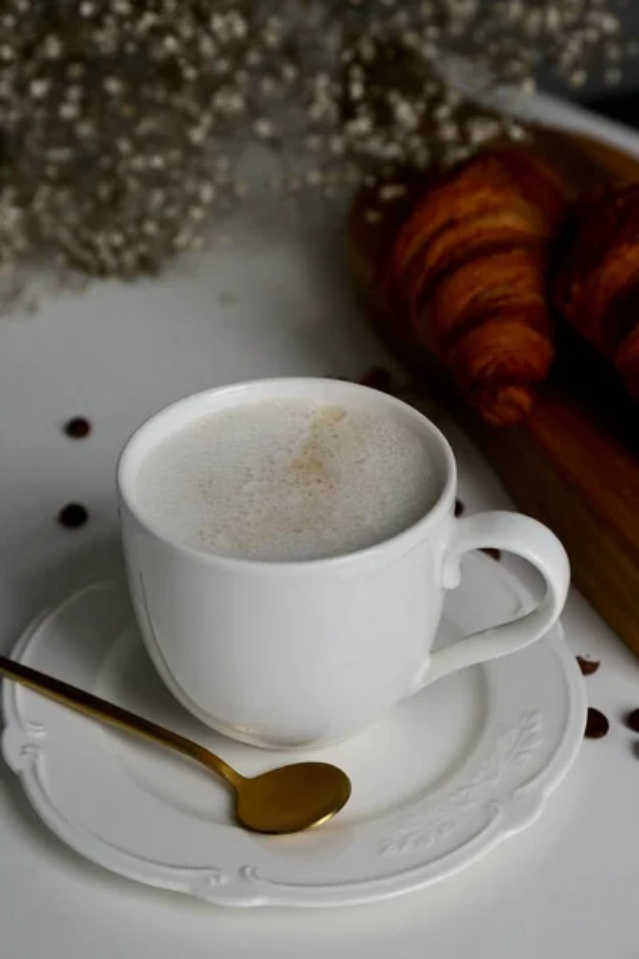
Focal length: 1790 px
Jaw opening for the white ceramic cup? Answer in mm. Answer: 92
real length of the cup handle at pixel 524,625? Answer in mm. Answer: 50
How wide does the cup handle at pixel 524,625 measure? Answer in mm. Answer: 32
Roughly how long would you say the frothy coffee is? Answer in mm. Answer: 78
